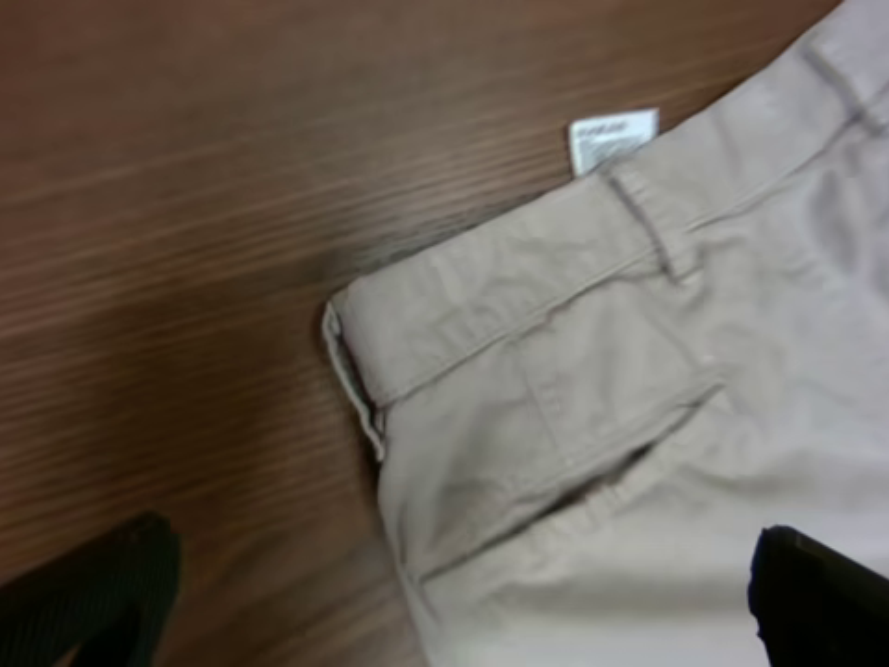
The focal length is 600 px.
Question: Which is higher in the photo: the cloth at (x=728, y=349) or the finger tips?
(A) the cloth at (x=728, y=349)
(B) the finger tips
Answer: A

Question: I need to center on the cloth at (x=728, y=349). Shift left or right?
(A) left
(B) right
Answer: B

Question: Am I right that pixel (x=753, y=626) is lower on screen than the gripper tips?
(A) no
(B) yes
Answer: B

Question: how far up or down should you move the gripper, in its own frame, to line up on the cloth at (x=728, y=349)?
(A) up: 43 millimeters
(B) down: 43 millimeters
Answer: B

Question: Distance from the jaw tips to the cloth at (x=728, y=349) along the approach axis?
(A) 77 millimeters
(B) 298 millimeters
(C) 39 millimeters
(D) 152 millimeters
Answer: D

